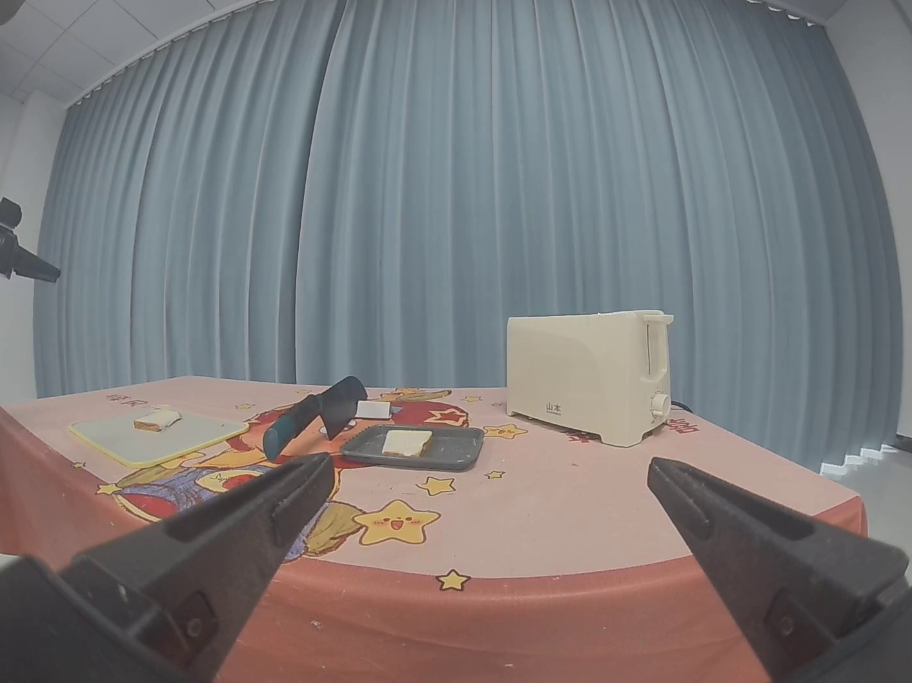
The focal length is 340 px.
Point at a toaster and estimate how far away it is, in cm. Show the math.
Position in the image: (592, 375)
Endpoints: (590, 315), (590, 433)
Size in the image = 433 - 315 = 118 px
Actual size ~ 14.9 cm
Depth = focal length * actual size / size in the image = 340 * 14.9 / 118 = 42.9 cm
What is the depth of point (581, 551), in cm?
19.0
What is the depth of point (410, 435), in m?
0.398
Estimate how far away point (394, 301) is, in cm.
125.6
